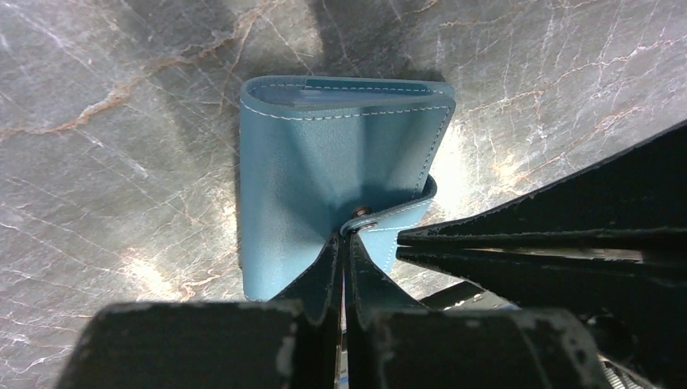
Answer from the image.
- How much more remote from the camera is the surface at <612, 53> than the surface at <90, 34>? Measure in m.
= 0.068
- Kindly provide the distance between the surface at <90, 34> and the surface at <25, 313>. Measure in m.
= 0.122
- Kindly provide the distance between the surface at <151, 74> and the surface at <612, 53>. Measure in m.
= 0.183
